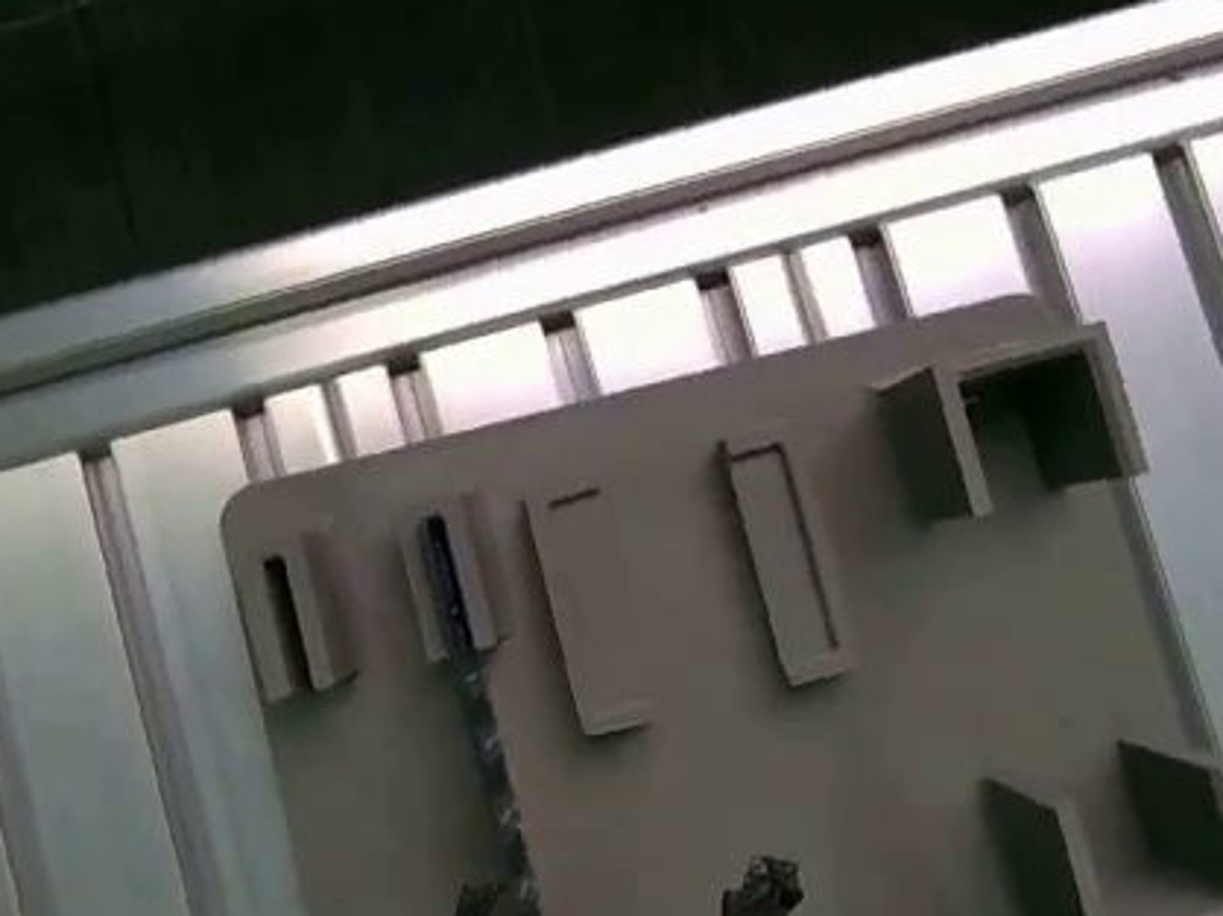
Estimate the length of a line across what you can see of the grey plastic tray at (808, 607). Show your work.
True size ≈ 20.8 cm
Edge pixels: (312, 902), (1175, 689)
Apparent size = √((1175 − 312)² + (902 − 689)²) = 889 px
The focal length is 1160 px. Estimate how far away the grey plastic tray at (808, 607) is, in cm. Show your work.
Depth = focal length × true size / apparent size = 1160 × 20.8 / 889 = 27.1 cm
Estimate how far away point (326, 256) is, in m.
0.29
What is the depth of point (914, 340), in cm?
27.9
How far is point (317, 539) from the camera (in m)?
0.27
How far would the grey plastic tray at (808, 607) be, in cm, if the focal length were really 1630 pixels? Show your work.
Depth = focal length × true size / apparent size = 1630 × 20.8 / 889 = 38.1 cm
